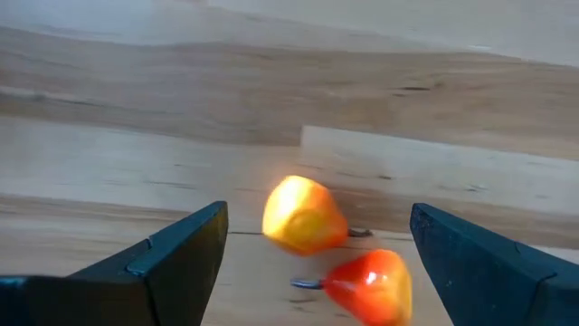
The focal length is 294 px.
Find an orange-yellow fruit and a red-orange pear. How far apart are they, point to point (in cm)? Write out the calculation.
Orange-yellow fruit: at (304, 215), depth ≈ 10.3 cm
Red-orange pear: at (371, 288), depth ≈ 11.1 cm
Gap across the image ≈ 3.9 cm
Depth gap = 11.1 - 10.3 = 0.8 cm
Total distance = √(gap across the image² + depth gap²) = √(3.9² + 0.8²) = 4.0 cm
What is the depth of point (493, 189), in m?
0.138
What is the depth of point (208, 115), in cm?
12.4
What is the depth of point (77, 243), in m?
0.124
